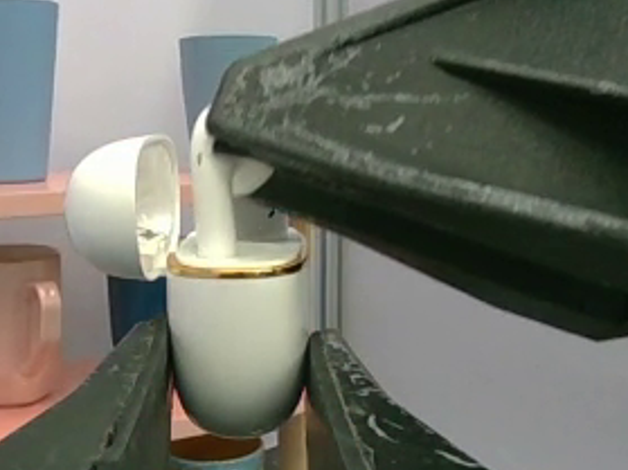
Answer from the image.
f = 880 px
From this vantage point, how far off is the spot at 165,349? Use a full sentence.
The estimated depth of the spot at 165,349 from the camera is 13.1 centimeters.
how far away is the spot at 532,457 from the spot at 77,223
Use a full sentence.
The straight-line distance between the spot at 77,223 and the spot at 532,457 is 89.4 centimeters.
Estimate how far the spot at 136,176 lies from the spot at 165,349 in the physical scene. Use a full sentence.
The direct distance between the spot at 165,349 and the spot at 136,176 works out to 2.6 centimeters.
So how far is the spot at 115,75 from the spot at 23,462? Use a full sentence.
The estimated distance from the spot at 23,462 to the spot at 115,75 is 79.0 centimeters.
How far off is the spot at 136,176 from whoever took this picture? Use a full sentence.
Relative to the camera, the spot at 136,176 sits at a depth of 13.0 centimeters.
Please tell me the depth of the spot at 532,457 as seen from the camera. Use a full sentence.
As far as I can tell, the spot at 532,457 is 94.9 centimeters from the camera.
